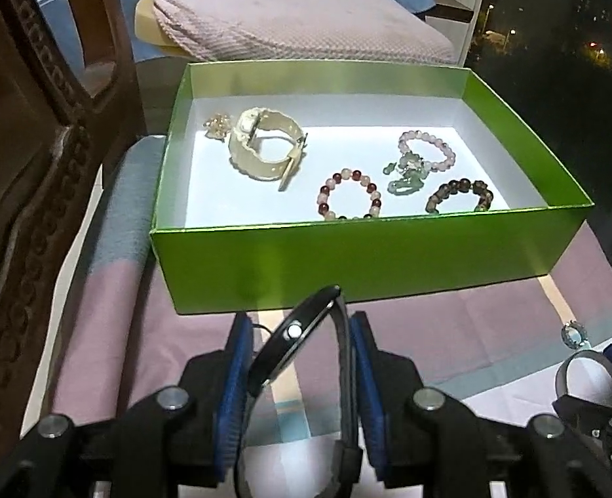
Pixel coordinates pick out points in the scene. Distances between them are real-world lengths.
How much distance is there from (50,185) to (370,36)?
13.62 inches

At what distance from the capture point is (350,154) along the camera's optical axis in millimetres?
348

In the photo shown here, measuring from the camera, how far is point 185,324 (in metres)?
0.227

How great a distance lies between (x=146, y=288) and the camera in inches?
9.31

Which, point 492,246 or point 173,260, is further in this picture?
point 492,246

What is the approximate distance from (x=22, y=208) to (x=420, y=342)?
22.4 cm

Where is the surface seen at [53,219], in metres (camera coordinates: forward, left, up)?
(0.166, 0.122, 0.012)

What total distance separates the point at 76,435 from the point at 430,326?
215 mm

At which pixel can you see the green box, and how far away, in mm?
(363, 256), 213 mm

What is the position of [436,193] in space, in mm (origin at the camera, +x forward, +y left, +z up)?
(314, -107, 44)

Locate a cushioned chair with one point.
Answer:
[298, 21]

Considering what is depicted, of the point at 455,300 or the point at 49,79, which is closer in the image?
the point at 49,79

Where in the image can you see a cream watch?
(266, 149)

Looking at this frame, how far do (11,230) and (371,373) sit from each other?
15.0cm

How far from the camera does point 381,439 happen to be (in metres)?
0.069

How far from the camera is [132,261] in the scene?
214mm

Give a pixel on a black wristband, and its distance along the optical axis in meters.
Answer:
(298, 426), 0.194 meters

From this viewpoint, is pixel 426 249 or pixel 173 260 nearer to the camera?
pixel 173 260

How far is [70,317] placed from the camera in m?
0.183

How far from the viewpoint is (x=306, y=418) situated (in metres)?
0.197

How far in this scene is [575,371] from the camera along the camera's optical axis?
21.8 centimetres
